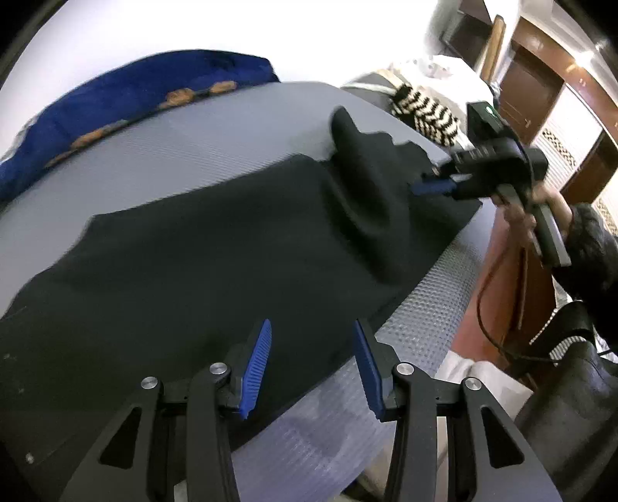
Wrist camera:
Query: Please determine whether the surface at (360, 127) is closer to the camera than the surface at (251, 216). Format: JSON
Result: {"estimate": false}
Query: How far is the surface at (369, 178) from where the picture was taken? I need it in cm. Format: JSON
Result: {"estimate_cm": 24}
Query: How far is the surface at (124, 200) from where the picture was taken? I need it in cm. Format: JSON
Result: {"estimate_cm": 19}
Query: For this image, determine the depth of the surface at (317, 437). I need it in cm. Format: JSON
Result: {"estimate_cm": 13}
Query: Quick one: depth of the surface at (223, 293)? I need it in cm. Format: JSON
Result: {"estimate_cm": 17}
